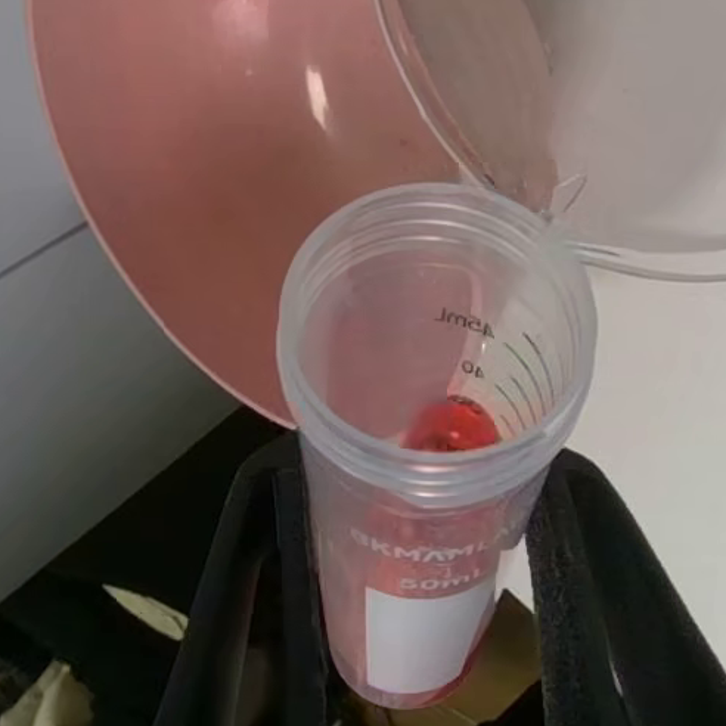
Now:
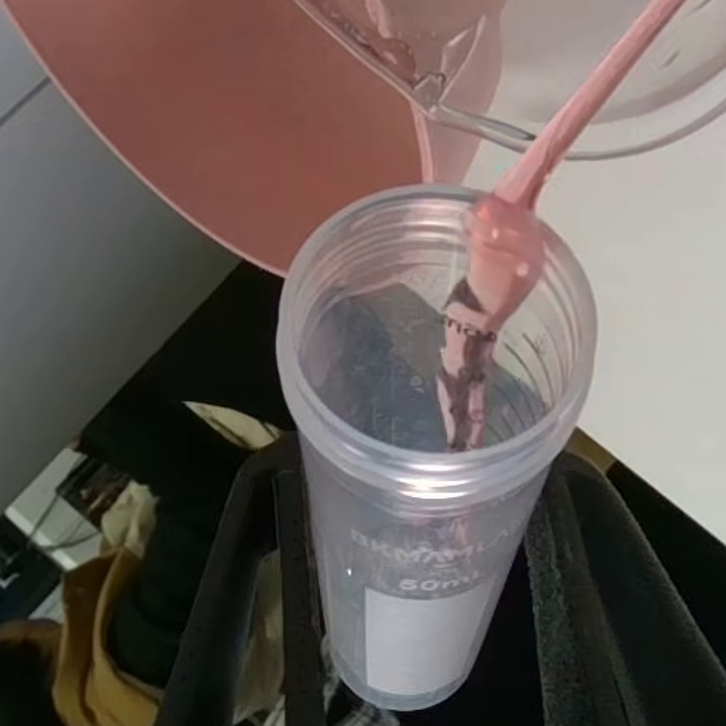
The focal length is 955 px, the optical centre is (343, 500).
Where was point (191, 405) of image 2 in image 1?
[112, 590]
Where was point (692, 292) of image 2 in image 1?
[679, 484]
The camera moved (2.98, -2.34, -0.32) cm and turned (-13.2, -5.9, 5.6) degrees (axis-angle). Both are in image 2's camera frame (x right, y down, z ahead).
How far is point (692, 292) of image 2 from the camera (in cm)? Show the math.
In image 1: (679, 484)
Lens distortion: small
Without the rotation = (679, 484) rotated by (13.2, 5.9, -5.6) degrees = (794, 212)
Parallax in x = 794 - 692 = 102 px
Pixels from centre = 794 - 343 = 451 px
Depth = (focal length · move right - pixels from centre · move ahead) / parallax = (955 · 2.98 - 451 · (-0.32)) / 102 = (2845.9 - (-144.32)) / 102 = 2990.22 / 102 = 29.3 cm
